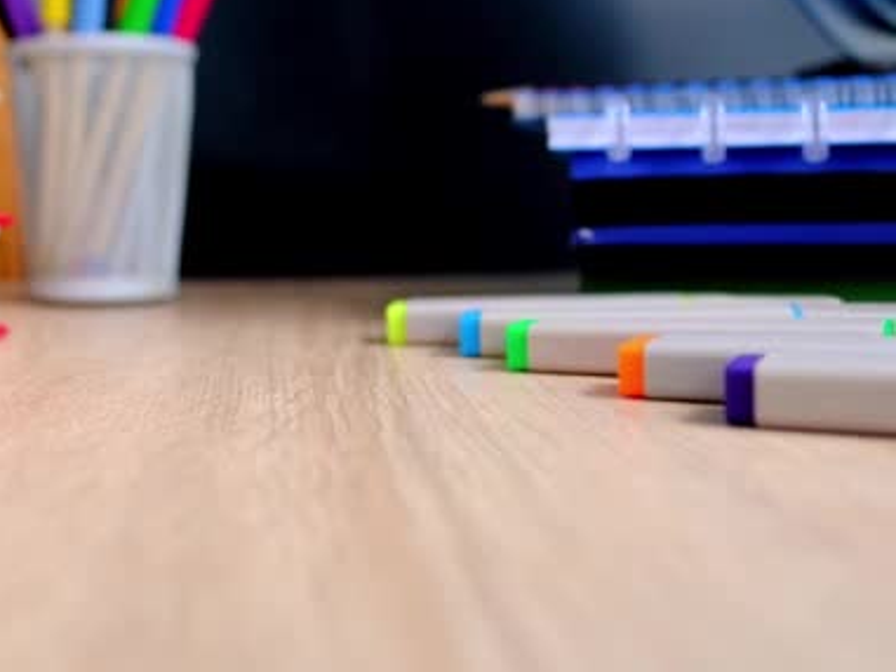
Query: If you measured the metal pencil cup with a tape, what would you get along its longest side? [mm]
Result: A ruler laid along the metal pencil cup would read about 95 millimetres.
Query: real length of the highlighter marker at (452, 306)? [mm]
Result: The overall length of the highlighter marker at (452, 306) works out to 124 millimetres.
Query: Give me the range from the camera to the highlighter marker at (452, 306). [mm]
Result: The highlighter marker at (452, 306) appears at a camera distance of 565 millimetres.
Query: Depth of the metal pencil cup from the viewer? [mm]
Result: The depth of the metal pencil cup is 730 millimetres.
